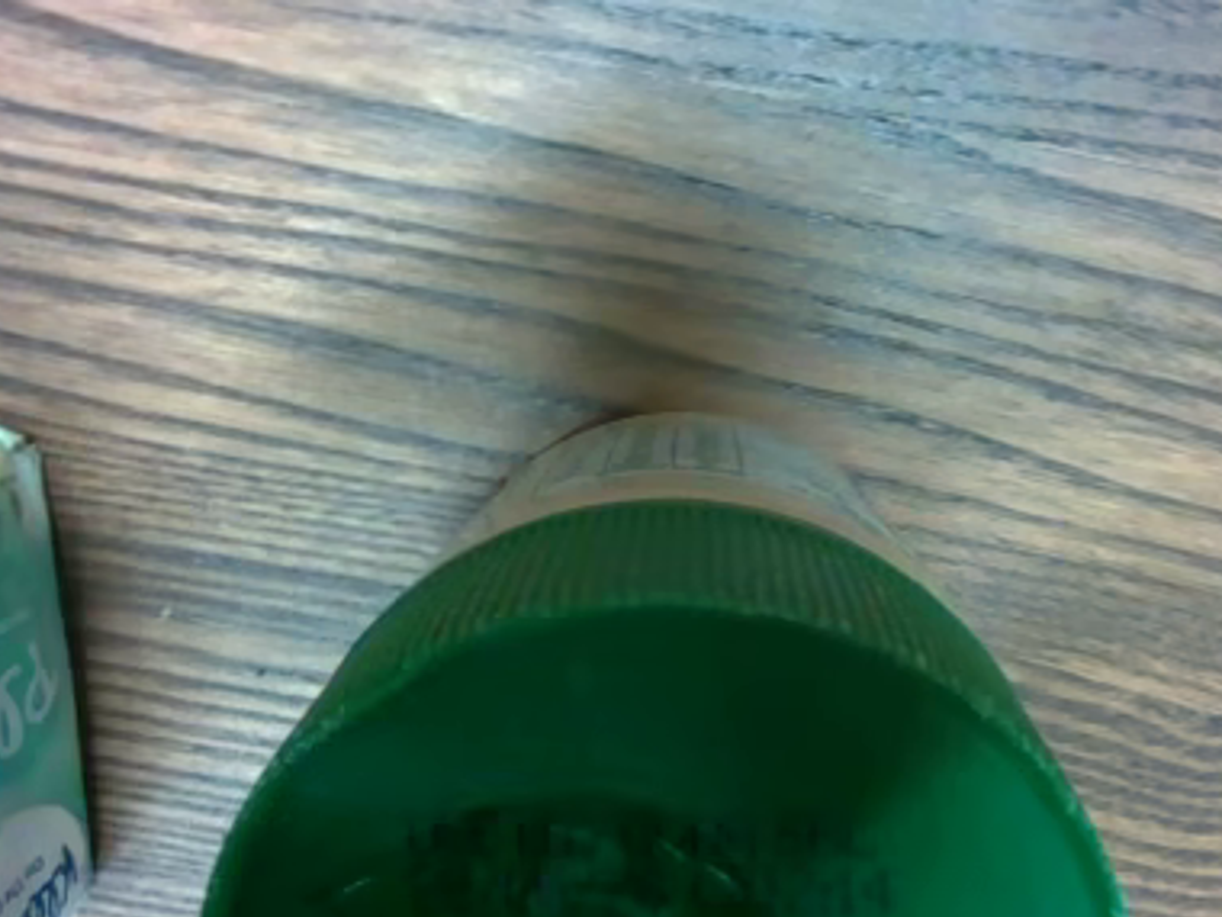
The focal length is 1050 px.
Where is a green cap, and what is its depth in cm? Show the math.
Position in the image: (664, 899)
Edge pixels: (258, 788), (1066, 788)
Size in pixels = 1066 − 258 = 808 px
Physical size ≈ 5.2 cm
Depth = focal length × physical size ÷ size in pixels = 1050 × 5.2 ÷ 808 = 6.8 cm
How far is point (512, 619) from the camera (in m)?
0.064
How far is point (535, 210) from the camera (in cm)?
13.7
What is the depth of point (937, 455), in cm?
14.5
